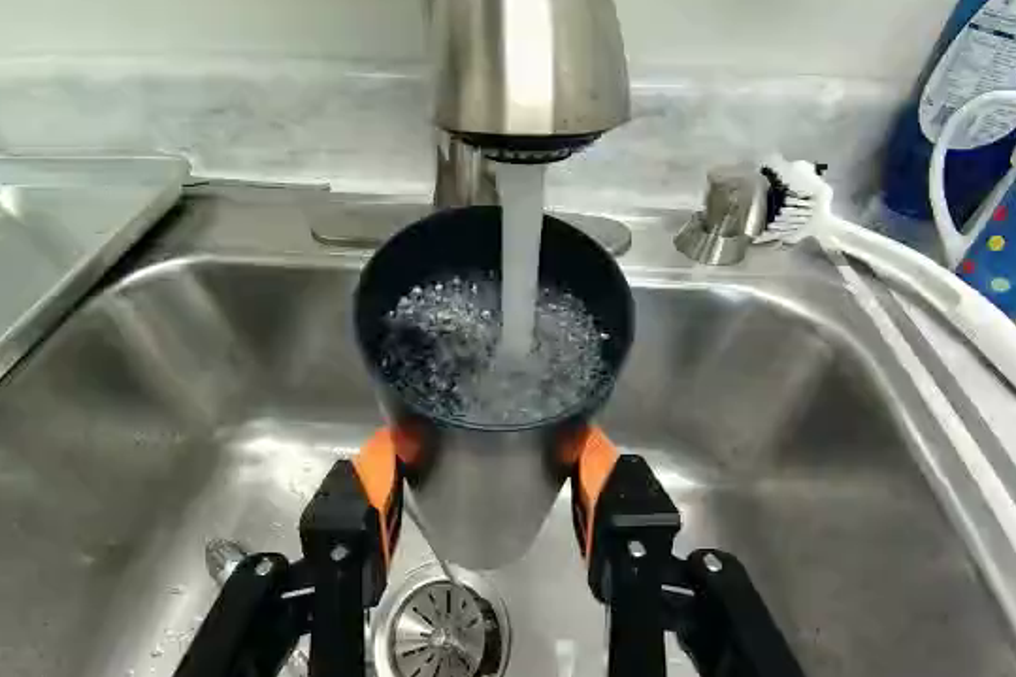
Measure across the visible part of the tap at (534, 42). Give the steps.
True size ≈ 4.7 cm
Edge pixels: (430, 48), (620, 38)
Size in pixels = √((620 - 430)² + (48 - 38)²) = 190 px
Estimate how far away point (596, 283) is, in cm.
12.2
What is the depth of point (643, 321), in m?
0.357
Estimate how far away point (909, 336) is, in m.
0.297
